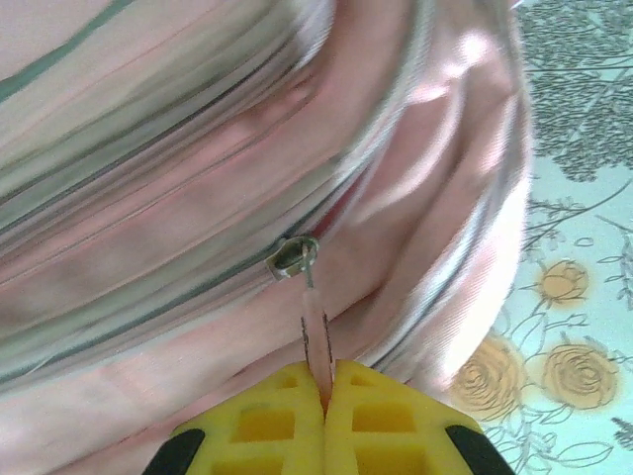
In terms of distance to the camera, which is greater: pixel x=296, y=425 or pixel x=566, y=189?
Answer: Pixel x=566, y=189
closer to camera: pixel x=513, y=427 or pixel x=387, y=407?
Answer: Pixel x=387, y=407
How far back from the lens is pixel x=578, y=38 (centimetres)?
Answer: 18.9 cm
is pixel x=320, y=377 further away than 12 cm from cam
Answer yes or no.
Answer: No
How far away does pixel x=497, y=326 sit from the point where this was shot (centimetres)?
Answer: 17.3 cm
